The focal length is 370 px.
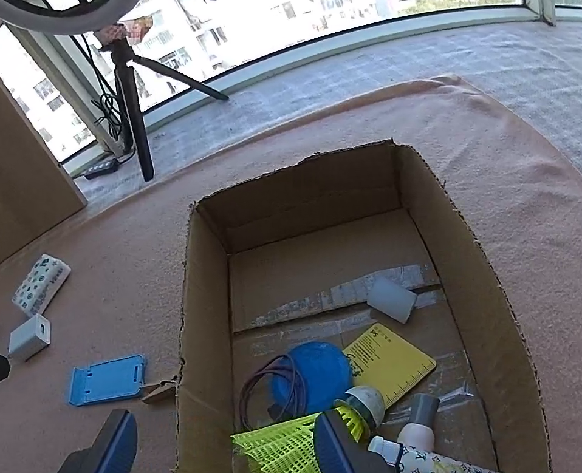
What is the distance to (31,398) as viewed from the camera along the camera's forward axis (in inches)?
10.88

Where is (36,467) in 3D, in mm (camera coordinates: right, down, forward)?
(-218, 193, 221)

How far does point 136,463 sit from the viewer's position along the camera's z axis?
211 mm

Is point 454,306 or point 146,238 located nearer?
point 454,306

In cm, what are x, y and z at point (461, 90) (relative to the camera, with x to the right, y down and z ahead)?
(21.1, -18.6, 40.1)

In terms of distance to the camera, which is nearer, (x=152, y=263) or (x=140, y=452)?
(x=140, y=452)

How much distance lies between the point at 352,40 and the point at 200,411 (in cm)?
60.5

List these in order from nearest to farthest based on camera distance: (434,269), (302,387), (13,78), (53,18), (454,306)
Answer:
(302,387) < (454,306) < (434,269) < (53,18) < (13,78)

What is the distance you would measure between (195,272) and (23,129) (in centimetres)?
37.8

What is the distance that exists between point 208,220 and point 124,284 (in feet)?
0.41

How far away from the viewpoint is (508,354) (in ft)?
0.51

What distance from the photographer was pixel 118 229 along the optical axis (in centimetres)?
40.9

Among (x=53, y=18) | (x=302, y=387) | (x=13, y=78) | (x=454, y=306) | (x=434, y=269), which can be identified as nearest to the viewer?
(x=302, y=387)

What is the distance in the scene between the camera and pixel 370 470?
0.251 ft

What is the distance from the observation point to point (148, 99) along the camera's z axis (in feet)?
1.93

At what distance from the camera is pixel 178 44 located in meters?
0.54

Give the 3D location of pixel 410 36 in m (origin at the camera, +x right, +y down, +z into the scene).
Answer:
(0.222, -0.360, 0.573)

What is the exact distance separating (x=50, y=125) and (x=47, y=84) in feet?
0.27

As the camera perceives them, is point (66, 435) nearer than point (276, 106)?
Yes

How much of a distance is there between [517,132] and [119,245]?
451 mm

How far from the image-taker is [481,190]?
29.5cm

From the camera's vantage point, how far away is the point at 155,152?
520 mm

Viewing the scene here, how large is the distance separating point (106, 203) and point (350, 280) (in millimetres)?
367
